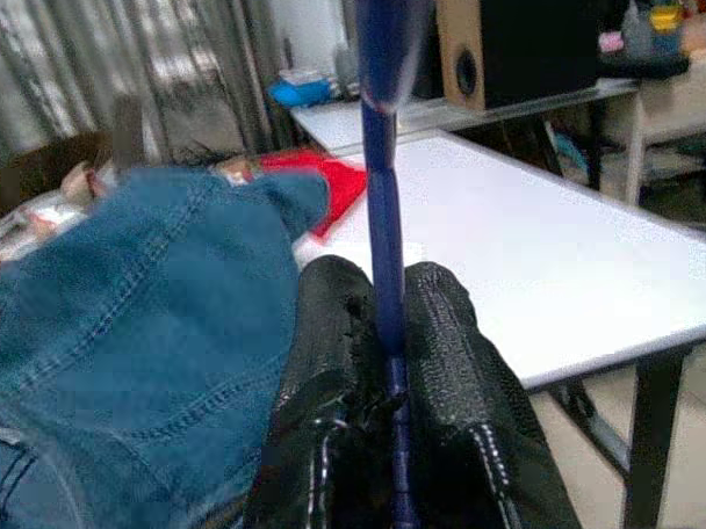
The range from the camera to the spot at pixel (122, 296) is 10.0 in.
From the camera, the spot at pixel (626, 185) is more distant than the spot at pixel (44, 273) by 31.7 in.
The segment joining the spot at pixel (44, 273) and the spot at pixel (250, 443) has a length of 5.8 in.
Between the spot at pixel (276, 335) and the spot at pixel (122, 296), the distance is 3.4 in.
